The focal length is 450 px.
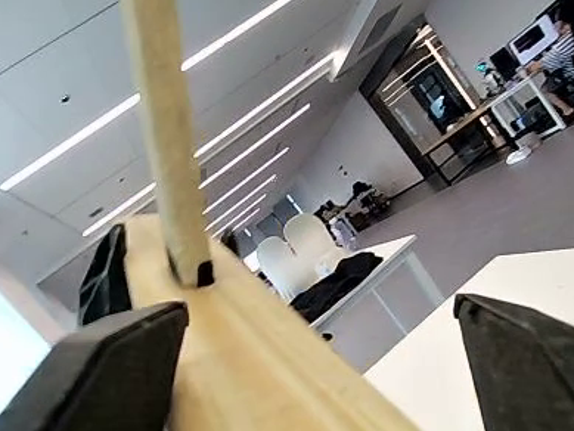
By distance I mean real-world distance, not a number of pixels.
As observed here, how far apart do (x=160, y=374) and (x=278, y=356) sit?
0.091 ft

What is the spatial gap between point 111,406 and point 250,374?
0.111 ft

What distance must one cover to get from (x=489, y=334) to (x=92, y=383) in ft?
0.224

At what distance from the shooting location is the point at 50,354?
0.072 metres

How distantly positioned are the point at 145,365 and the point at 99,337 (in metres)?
0.010

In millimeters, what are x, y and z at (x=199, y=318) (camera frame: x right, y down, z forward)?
(-23, 27, 117)

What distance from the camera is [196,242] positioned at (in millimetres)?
130

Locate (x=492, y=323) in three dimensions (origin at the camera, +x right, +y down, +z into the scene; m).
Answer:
(0.039, 0.021, 0.080)

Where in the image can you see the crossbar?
(158, 93)

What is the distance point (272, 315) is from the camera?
0.379 feet

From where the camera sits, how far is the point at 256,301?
0.120 m

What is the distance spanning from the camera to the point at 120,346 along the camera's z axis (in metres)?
0.073

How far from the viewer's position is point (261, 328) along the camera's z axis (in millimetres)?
111

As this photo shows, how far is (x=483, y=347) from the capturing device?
0.083m

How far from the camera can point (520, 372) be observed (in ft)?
0.226
